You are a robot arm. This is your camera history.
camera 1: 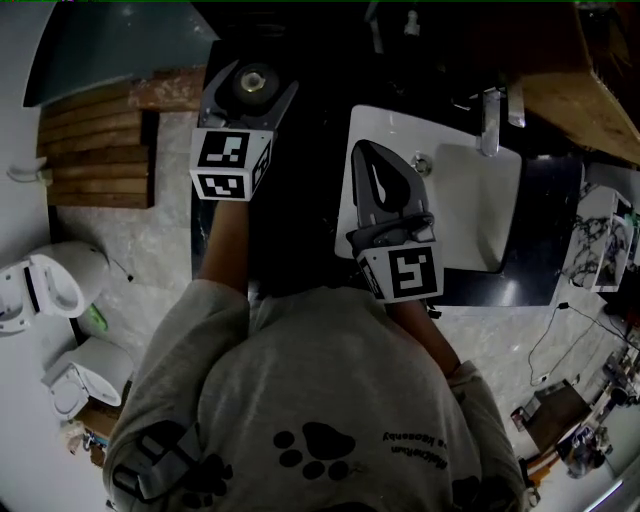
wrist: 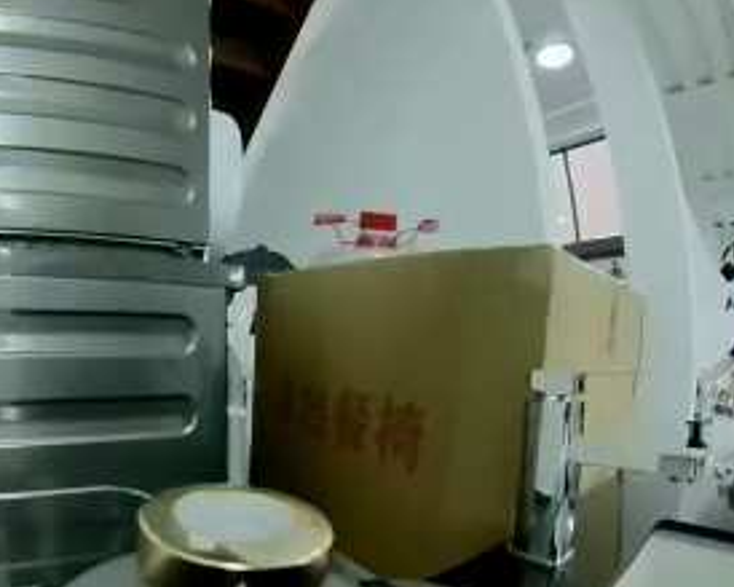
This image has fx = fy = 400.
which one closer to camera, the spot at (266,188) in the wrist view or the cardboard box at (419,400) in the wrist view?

cardboard box at (419,400) in the wrist view

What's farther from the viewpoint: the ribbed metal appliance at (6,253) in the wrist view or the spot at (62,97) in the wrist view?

spot at (62,97) in the wrist view

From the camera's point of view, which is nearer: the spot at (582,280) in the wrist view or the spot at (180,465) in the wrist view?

spot at (180,465) in the wrist view

